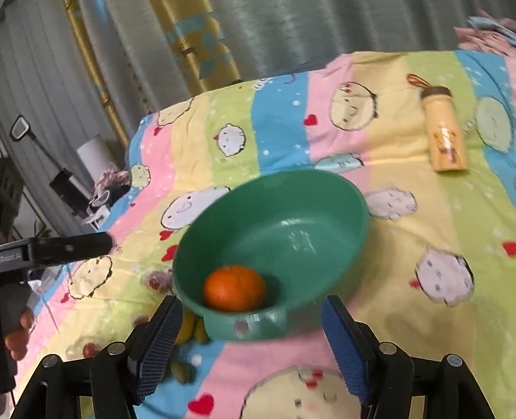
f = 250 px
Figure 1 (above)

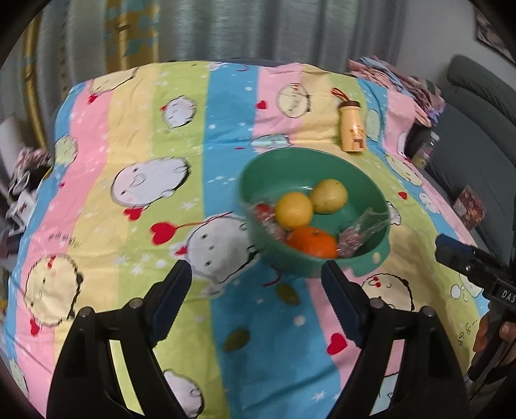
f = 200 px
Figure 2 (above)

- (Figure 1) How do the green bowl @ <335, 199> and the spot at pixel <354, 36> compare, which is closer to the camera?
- the green bowl @ <335, 199>
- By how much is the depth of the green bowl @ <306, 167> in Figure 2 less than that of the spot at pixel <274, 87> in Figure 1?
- 6.9 in
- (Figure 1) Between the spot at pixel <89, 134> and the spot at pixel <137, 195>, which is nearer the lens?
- the spot at pixel <137, 195>
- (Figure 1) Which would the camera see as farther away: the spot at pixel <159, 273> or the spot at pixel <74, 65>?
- the spot at pixel <74, 65>
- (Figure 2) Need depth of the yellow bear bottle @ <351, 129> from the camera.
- 17.3 in
